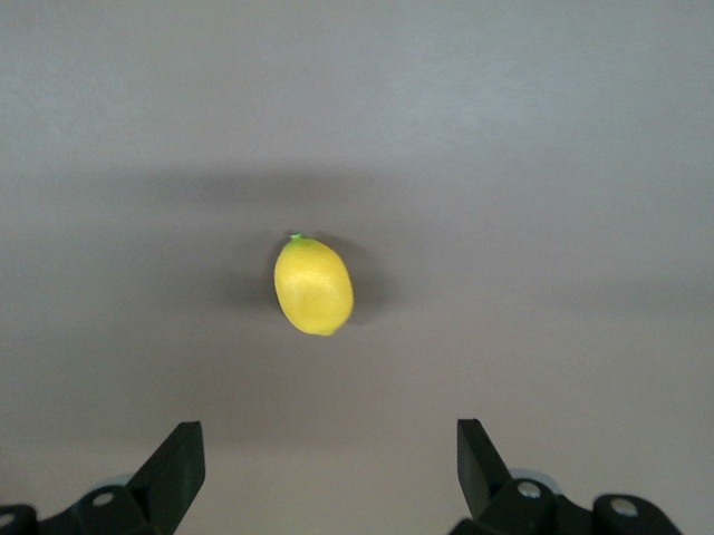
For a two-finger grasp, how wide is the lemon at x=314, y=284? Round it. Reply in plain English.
The lemon at x=314, y=284 is roughly 8 centimetres across.

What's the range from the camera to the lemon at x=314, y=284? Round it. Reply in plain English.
The distance from the camera to the lemon at x=314, y=284 is 35 centimetres.

